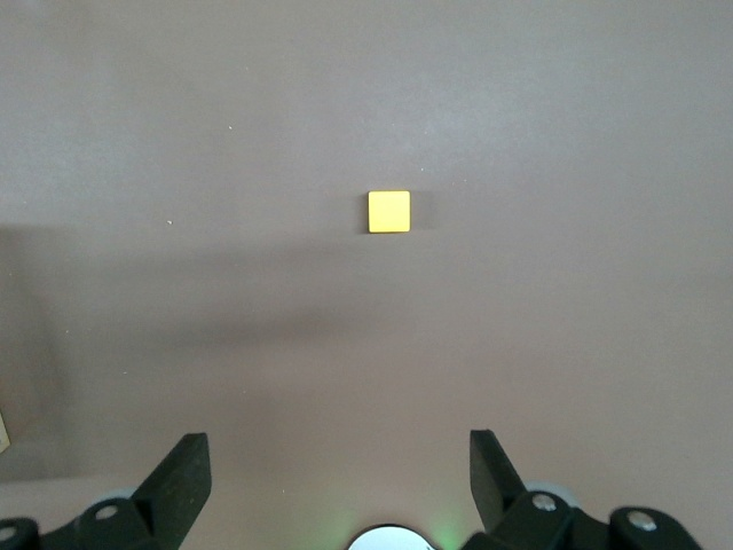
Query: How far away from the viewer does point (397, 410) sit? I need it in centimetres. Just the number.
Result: 66.4
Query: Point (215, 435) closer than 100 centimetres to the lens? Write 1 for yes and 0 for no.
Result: 1
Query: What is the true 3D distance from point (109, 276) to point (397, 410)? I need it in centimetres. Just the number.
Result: 46.0
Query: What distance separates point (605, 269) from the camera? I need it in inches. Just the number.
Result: 23.9
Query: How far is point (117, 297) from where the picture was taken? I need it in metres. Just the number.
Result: 0.632
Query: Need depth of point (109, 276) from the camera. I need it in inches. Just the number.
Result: 24.6
